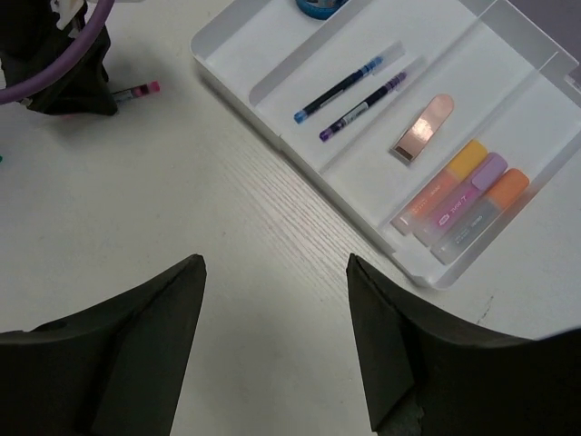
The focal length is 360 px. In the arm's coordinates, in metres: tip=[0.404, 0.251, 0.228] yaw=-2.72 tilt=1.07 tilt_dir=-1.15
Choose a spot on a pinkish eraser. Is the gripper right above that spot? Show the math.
Pinkish eraser: at (424, 130)
Spot straight below the gripper: (284, 278)
Offset right in the picture ~ 0.133 m
Offset up in the picture ~ 0.140 m
Picture right, in the arm's axes = (cos(yaw), sin(yaw)) = (cos(-2.72), sin(-2.72)) = (-0.912, -0.409)
Picture up, in the arm's axes = (-sin(yaw), cos(yaw)) = (0.409, -0.912)
Move = offset right * picture right + offset up * picture up = 0.133 * (-0.912, -0.409) + 0.140 * (0.409, -0.912) = (-0.064, -0.182) m
New position = tip + move = (0.404, 0.251) + (-0.064, -0.182) = (0.340, 0.069) m
Distance to move = sqrt((-0.064)**2 + (-0.182)**2) = 0.193 m
Lined up (within 0.02 m)? 0.193 >= 0.02, so no
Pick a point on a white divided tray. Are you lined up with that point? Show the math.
White divided tray: at (259, 54)
Spot straight below the gripper: (284, 278)
Offset right in the picture ~ -0.030 m
Offset up in the picture ~ 0.239 m
Picture right, in the arm's axes = (cos(yaw), sin(yaw)) = (cos(-2.72), sin(-2.72)) = (-0.912, -0.409)
Picture up, in the arm's axes = (-sin(yaw), cos(yaw)) = (0.409, -0.912)
Move = offset right * picture right + offset up * picture up = -0.030 * (-0.912, -0.409) + 0.239 * (0.409, -0.912) = (0.125, -0.206) m
New position = tip + move = (0.404, 0.251) + (0.125, -0.206) = (0.529, 0.045) m
Distance to move = sqrt(0.125**2 + (-0.206)**2) = 0.241 m
Lined up (within 0.02 m)? 0.241 >= 0.02, so no
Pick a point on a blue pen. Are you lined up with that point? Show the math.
Blue pen: at (338, 89)
Spot straight below the gripper: (284, 278)
Offset right in the picture ~ 0.055 m
Offset up in the picture ~ 0.196 m
Picture right, in the arm's axes = (cos(yaw), sin(yaw)) = (cos(-2.72), sin(-2.72)) = (-0.912, -0.409)
Picture up, in the arm's axes = (-sin(yaw), cos(yaw)) = (0.409, -0.912)
Move = offset right * picture right + offset up * picture up = 0.055 * (-0.912, -0.409) + 0.196 * (0.409, -0.912) = (0.030, -0.201) m
New position = tip + move = (0.404, 0.251) + (0.030, -0.201) = (0.434, 0.050) m
Distance to move = sqrt(0.030**2 + (-0.201)**2) = 0.203 m
Lined up (within 0.02 m)? 0.203 >= 0.02, so no
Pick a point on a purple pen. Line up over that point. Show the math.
Purple pen: at (363, 106)
Spot straight below the gripper: (284, 278)
Offset right in the picture ~ 0.081 m
Offset up in the picture ~ 0.175 m
Picture right, in the arm's axes = (cos(yaw), sin(yaw)) = (cos(-2.72), sin(-2.72)) = (-0.912, -0.409)
Picture up, in the arm's axes = (-sin(yaw), cos(yaw)) = (0.409, -0.912)
Move = offset right * picture right + offset up * picture up = 0.081 * (-0.912, -0.409) + 0.175 * (0.409, -0.912) = (-0.002, -0.193) m
New position = tip + move = (0.404, 0.251) + (-0.002, -0.193) = (0.402, 0.058) m
Distance to move = sqrt((-0.002)**2 + (-0.193)**2) = 0.193 m
Lined up to begin with (within 0.02 m)? 0.193 >= 0.02, so no
